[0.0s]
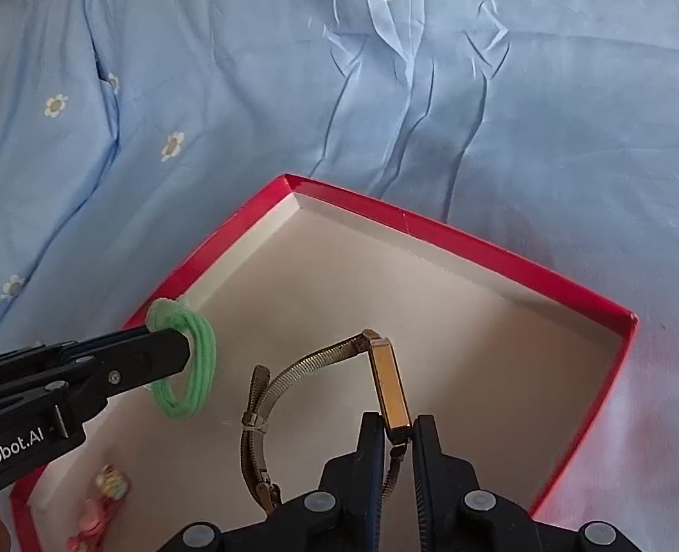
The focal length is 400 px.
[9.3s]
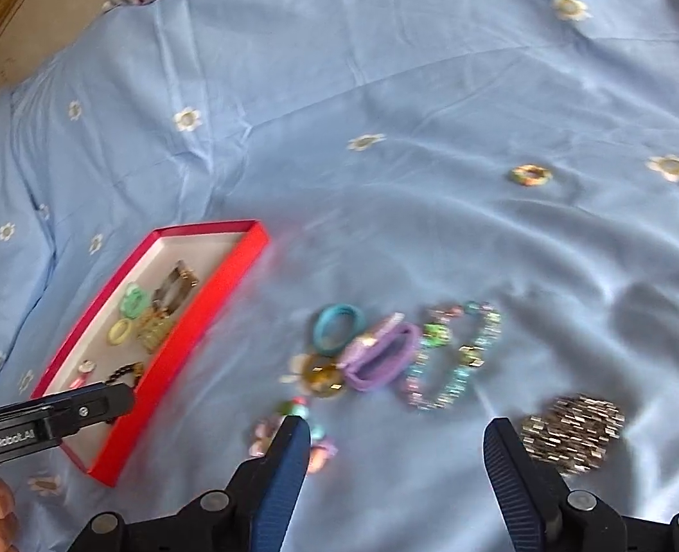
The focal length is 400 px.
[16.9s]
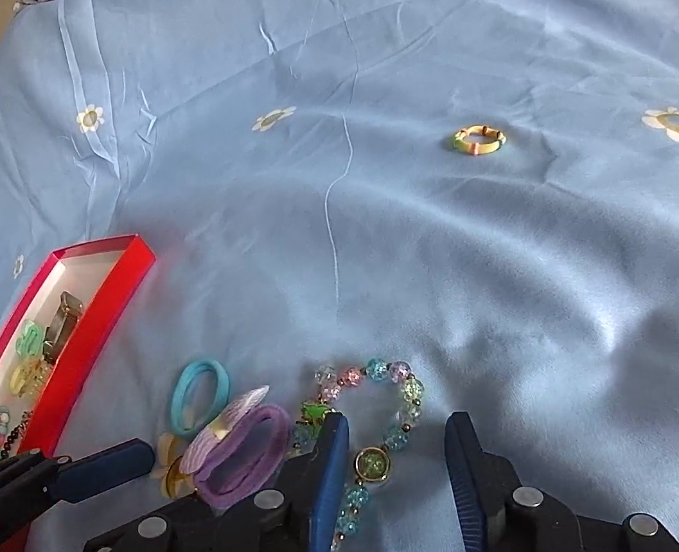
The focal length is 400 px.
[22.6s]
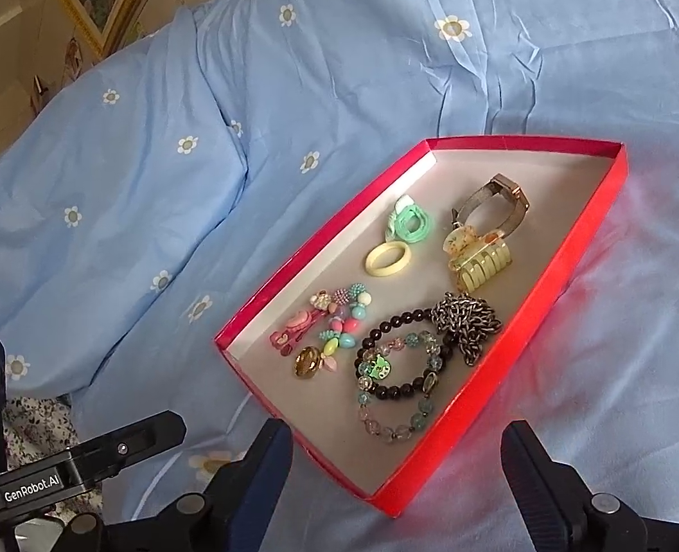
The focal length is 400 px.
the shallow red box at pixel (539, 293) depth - 6.9 inches.
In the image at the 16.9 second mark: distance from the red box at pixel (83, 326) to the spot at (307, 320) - 7.4 inches.
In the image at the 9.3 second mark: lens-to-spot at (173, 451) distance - 9.3 inches.
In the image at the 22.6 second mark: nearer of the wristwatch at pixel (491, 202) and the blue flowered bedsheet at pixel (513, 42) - The wristwatch.
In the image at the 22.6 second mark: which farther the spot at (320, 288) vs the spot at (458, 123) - The spot at (458, 123).
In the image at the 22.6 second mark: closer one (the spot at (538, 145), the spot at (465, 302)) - The spot at (465, 302).
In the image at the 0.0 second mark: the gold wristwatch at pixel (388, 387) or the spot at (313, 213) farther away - The spot at (313, 213).
